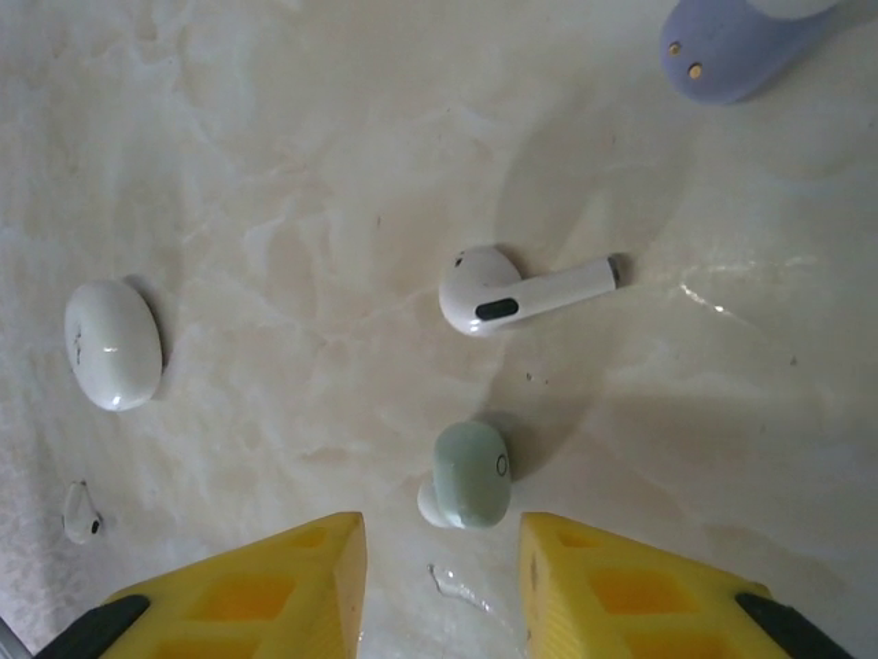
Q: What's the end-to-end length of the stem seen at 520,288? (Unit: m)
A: 0.016 m.
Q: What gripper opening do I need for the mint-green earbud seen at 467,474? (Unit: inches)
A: 0.6 in.
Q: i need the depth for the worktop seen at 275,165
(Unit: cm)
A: 14.2 cm.
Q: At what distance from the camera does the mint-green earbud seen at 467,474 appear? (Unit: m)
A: 0.103 m.
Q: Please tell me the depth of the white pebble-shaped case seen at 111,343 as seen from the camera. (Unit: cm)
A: 18.5 cm.
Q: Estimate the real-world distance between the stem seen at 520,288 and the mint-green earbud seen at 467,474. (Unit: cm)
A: 3.7 cm.
